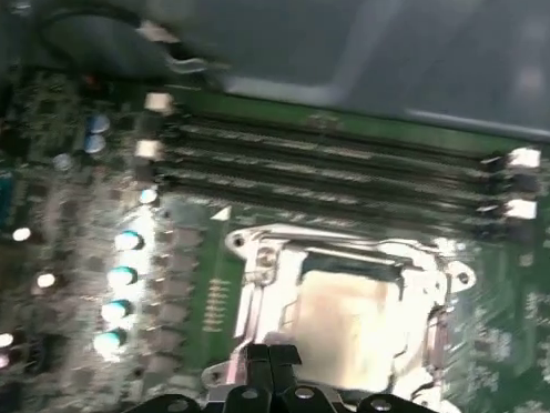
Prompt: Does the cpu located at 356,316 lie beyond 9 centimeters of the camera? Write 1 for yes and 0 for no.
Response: 1

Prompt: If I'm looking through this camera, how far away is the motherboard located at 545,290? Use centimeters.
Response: 19.2

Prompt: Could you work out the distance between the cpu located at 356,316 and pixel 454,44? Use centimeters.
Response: 10.5

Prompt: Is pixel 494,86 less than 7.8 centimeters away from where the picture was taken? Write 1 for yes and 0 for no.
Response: 0

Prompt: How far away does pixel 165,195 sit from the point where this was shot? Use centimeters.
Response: 18.9

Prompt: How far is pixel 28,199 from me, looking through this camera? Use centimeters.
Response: 18.7

